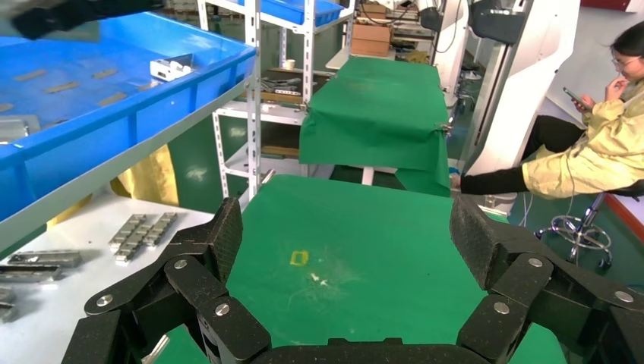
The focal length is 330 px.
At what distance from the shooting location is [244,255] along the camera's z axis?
53.8 centimetres

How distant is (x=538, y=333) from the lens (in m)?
0.438

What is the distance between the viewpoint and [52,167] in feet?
0.794

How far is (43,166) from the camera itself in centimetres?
23.5

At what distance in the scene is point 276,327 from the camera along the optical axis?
0.438 metres

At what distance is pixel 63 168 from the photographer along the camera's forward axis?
25.2 cm

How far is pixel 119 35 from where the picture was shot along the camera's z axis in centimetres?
56.0
